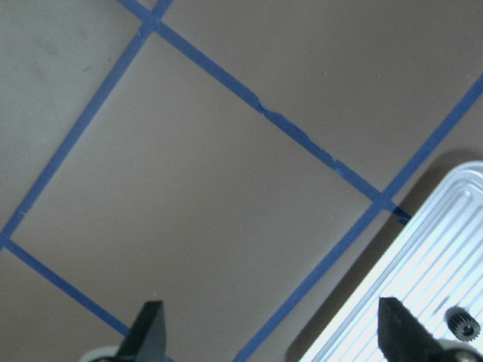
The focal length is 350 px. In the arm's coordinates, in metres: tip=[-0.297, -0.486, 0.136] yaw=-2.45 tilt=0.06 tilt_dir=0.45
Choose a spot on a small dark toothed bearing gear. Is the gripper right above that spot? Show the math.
Small dark toothed bearing gear: pixel (465, 328)
Going straight down, the gripper lands at: (266, 231)
Gap right in the image: about 0.165 m
Gap up in the image: about -0.083 m
Image right, in the arm's axes = (cos(yaw), sin(yaw)) = (cos(-2.45), sin(-2.45)) = (-0.770, -0.638)
Image up, in the arm's axes = (-sin(yaw), cos(yaw)) = (0.638, -0.770)
Move = gap right * image right + gap up * image up = 0.165 * (-0.770, -0.638) + (-0.083) * (0.638, -0.770) = (-0.180, -0.041) m
Target = tip + move = (-0.297, -0.486) + (-0.180, -0.041) = (-0.477, -0.527) m
Length of the move = sqrt((-0.180)^2 + (-0.041)^2) = 0.185 m
Lined up (within 0.02 m)? 0.185 >= 0.02, so no
